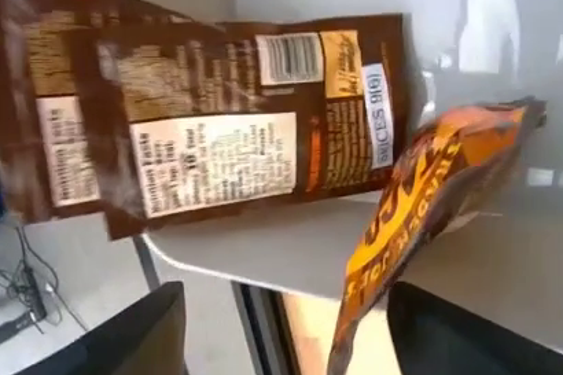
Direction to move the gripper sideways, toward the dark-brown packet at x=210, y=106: left.
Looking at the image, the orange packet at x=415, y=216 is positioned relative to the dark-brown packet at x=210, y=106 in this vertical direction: down.
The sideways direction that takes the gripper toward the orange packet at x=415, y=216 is right.
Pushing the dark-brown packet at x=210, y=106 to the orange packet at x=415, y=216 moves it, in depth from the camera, closer
